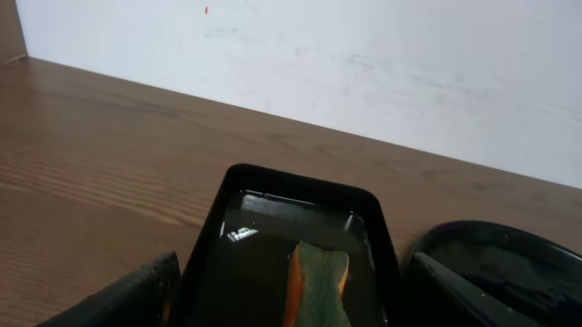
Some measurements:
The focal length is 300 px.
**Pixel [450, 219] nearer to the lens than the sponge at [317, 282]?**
no

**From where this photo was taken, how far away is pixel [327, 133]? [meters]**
approx. 0.591 m

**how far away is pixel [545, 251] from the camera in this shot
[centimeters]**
approx. 40.2 cm

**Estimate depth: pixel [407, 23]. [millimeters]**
approx. 490 mm

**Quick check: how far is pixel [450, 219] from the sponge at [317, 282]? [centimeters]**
approx. 28.1 cm

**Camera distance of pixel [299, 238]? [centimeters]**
approx. 33.0 cm

